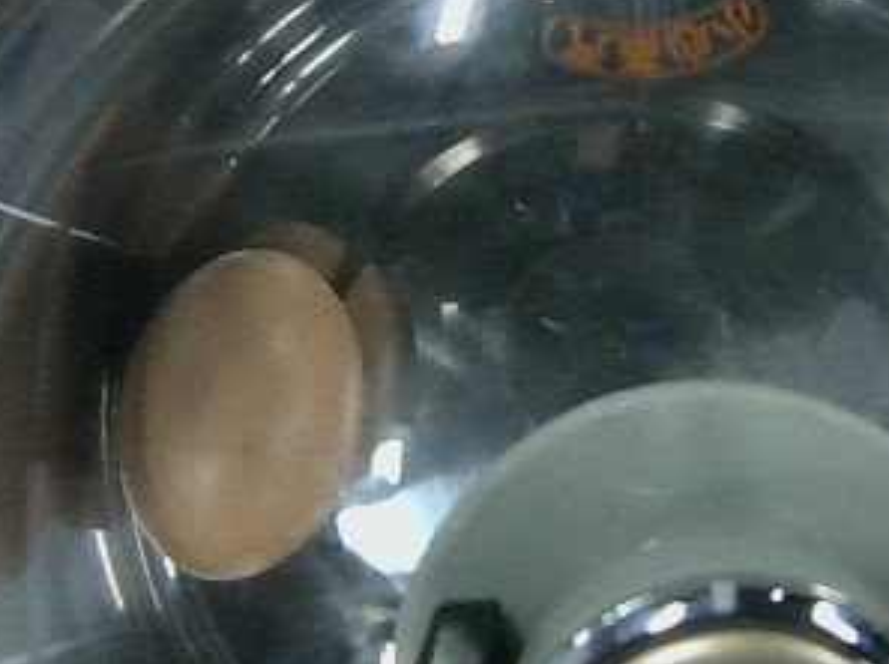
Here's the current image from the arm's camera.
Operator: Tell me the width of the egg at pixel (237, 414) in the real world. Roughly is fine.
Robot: roughly 0.04 m
